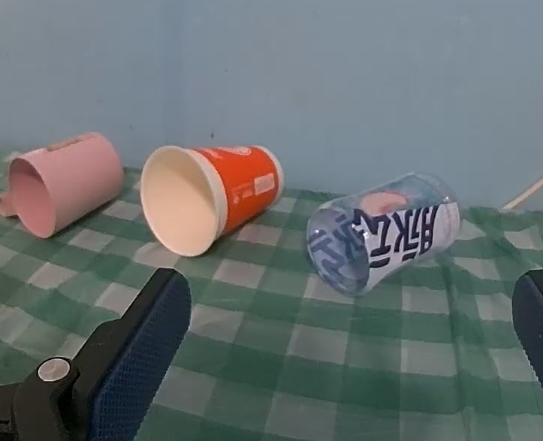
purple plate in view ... no
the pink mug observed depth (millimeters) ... 372
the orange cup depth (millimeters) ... 335
